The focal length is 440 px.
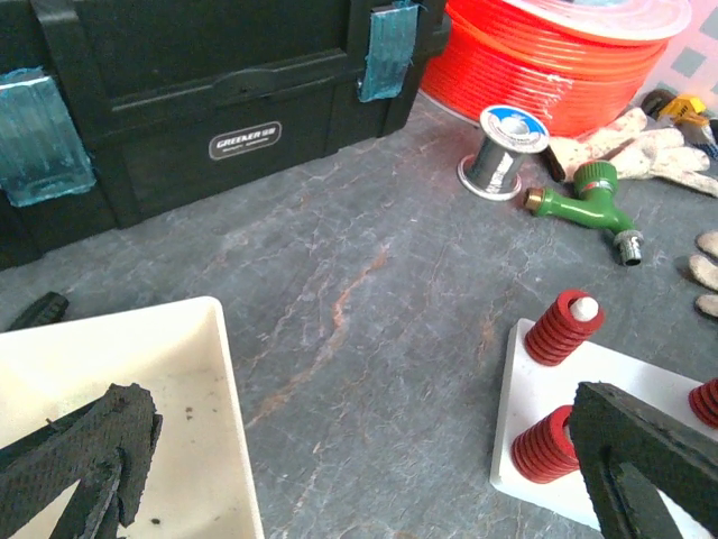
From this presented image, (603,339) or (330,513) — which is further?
(603,339)

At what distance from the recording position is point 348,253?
0.362 m

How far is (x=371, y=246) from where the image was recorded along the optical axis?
37.1 centimetres

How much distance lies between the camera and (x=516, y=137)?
38.8cm

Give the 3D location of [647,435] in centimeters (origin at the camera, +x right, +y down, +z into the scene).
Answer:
(4.6, 2.6, 7.1)

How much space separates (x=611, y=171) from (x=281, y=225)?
331 millimetres

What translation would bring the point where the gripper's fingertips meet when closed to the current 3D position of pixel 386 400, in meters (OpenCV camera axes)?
(0.013, 0.050, 0.195)

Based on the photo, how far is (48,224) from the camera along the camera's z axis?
0.294 m

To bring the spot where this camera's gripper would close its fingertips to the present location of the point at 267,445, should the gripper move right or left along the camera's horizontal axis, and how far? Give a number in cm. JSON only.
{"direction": "left", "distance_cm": 6.0}

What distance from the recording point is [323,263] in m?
0.352

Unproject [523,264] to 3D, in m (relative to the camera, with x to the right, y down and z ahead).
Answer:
(0.138, -0.009, 0.384)

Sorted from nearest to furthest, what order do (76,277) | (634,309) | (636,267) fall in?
(76,277), (634,309), (636,267)

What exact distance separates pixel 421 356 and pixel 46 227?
0.275 metres

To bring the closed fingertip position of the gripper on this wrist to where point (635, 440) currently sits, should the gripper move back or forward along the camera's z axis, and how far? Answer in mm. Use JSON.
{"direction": "back", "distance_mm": 23}

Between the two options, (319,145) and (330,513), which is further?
(319,145)

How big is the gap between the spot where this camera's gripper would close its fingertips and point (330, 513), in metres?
0.182

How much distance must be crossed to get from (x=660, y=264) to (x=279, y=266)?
35.3 cm

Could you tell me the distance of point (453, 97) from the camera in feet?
1.594

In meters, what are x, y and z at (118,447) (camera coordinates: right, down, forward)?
(-0.048, 0.033, 0.083)

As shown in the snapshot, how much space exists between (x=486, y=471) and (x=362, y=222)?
0.217 meters

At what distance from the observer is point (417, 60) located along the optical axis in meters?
0.376

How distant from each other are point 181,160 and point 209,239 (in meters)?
0.065

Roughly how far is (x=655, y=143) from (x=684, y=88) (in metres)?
0.231

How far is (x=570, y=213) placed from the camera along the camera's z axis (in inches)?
16.25

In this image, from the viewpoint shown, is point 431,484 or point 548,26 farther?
point 548,26

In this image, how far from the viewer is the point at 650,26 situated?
1.446 feet

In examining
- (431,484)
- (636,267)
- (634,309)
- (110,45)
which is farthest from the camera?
(636,267)
